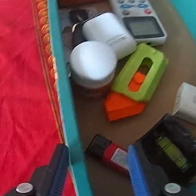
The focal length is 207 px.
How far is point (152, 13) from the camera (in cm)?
24.6
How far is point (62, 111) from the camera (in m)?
0.14
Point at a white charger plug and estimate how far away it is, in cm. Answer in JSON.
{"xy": [192, 103], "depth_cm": 18.8}
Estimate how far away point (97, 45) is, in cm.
18.0
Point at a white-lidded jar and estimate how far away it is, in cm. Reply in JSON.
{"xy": [93, 65], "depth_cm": 17.0}
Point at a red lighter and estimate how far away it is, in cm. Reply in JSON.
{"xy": [110, 154], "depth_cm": 17.2}
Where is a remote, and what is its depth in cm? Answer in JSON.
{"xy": [135, 13], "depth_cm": 24.4}
